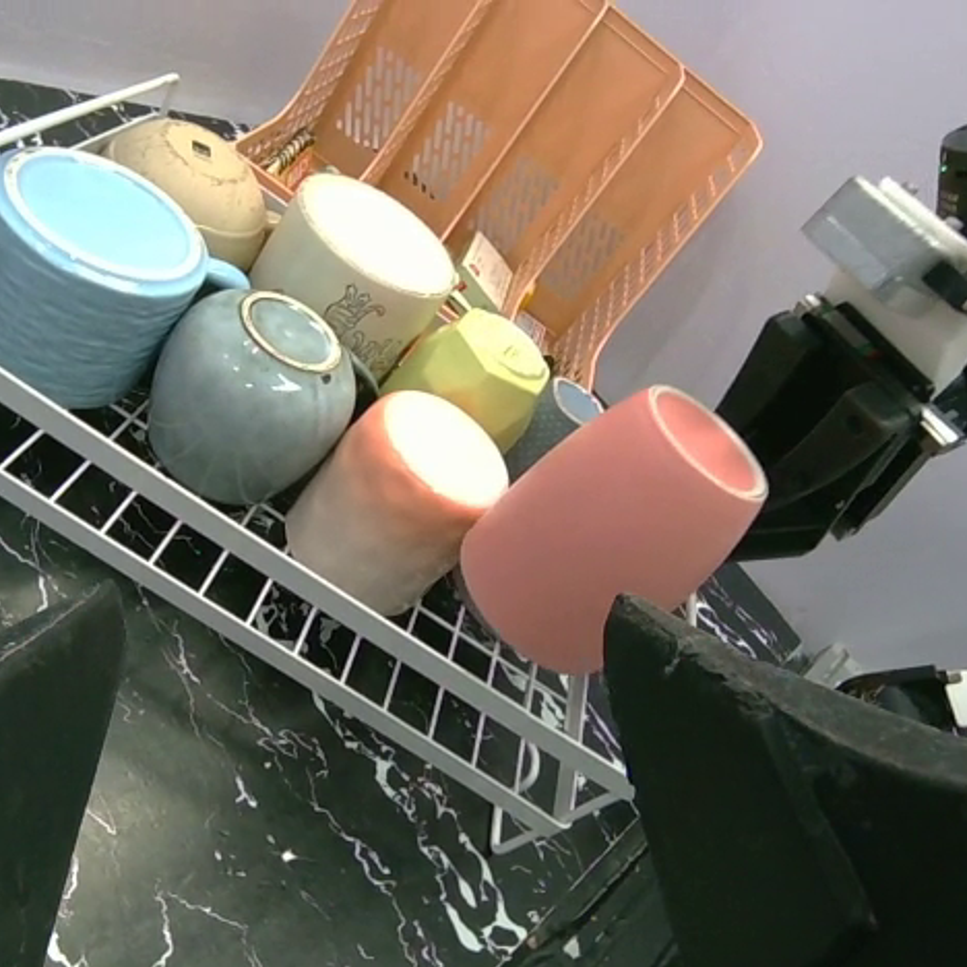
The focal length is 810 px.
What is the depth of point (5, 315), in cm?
35.5
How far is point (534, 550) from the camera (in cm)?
31.3
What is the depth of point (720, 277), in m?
0.80
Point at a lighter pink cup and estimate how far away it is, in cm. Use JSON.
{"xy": [643, 501], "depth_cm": 28.5}
